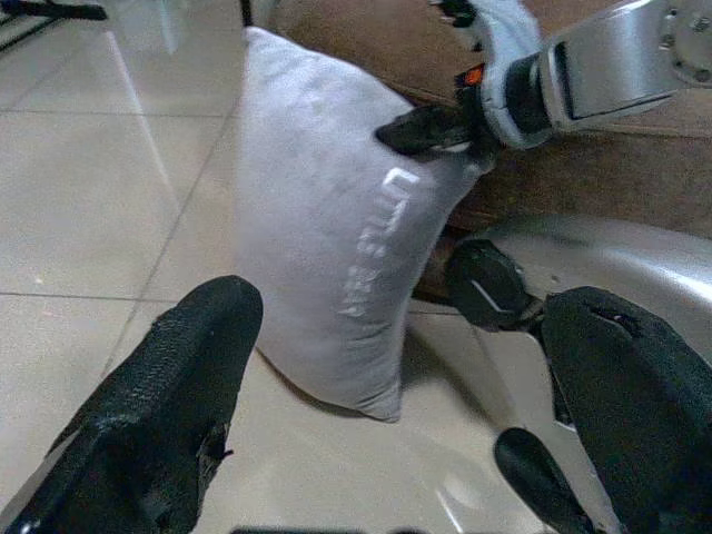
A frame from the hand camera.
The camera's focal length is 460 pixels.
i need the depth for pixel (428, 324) The camera is 28 in from pixel (428, 324).
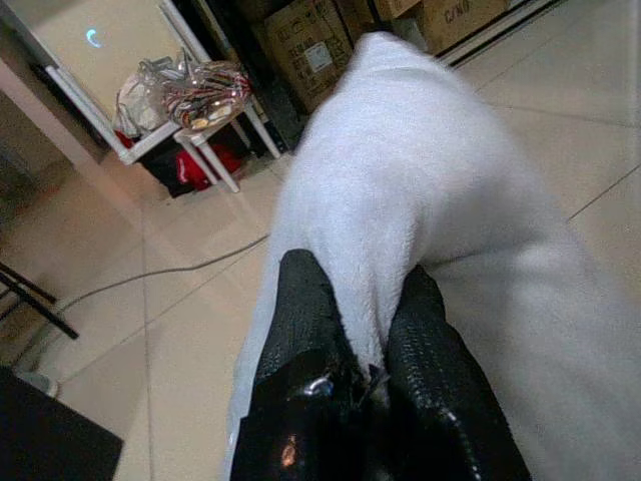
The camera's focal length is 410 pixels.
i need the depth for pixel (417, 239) The camera is 3 in from pixel (417, 239).
